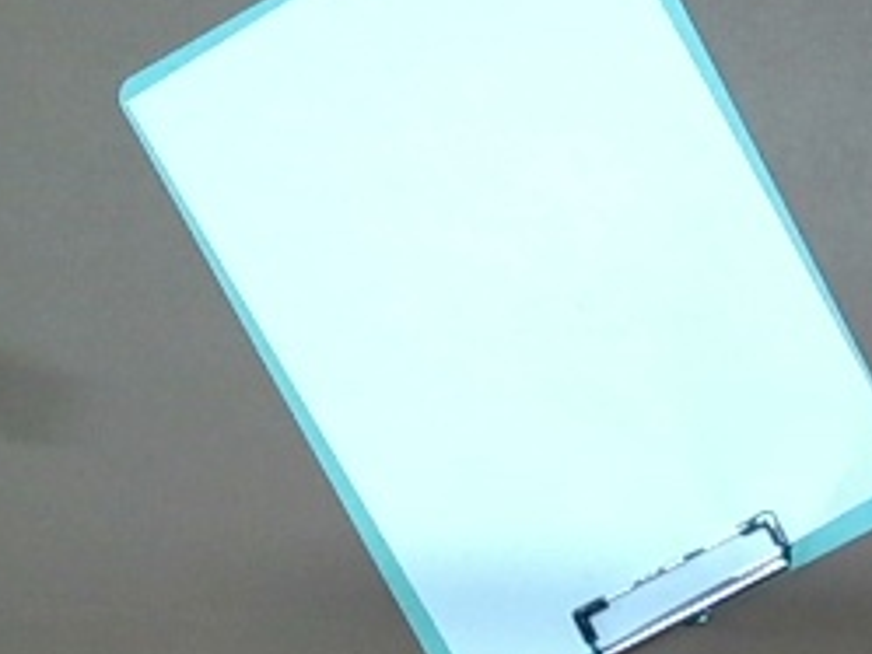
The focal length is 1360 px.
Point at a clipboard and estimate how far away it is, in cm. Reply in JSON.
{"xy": [471, 187], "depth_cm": 55.8}
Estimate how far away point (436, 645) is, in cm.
58.5
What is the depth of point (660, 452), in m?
0.57
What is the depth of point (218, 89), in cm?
55.7
